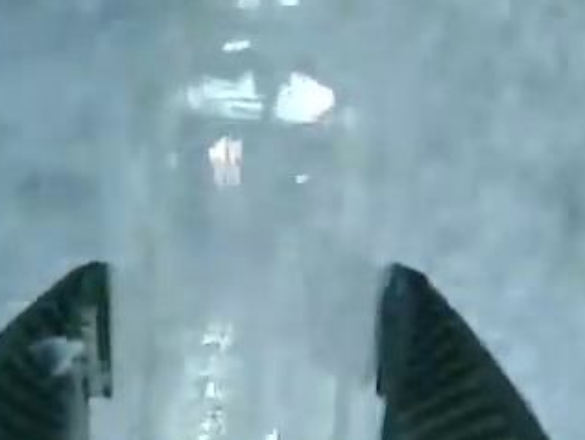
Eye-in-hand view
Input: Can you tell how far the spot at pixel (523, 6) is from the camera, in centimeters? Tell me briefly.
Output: Seen from the camera, the spot at pixel (523, 6) lies at a depth of 17.0 cm.
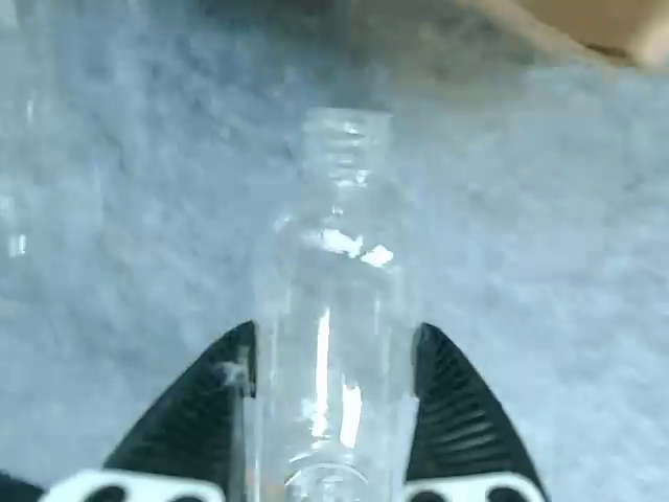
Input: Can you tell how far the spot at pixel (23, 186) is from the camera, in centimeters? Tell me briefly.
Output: Seen from the camera, the spot at pixel (23, 186) lies at a depth of 15.3 cm.
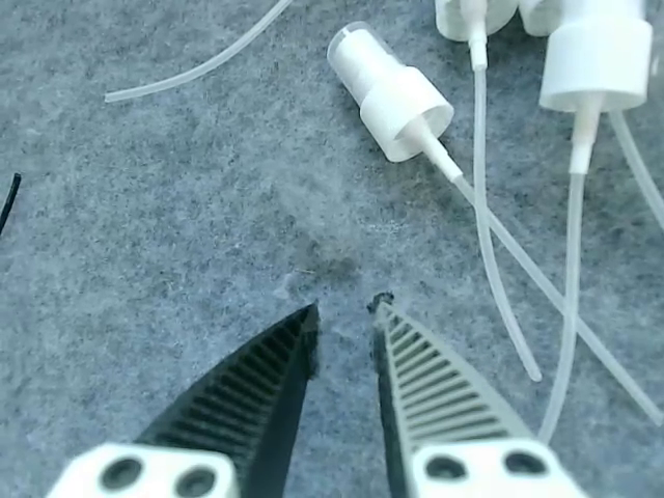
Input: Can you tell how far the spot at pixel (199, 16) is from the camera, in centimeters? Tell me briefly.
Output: Seen from the camera, the spot at pixel (199, 16) lies at a depth of 16.8 cm.
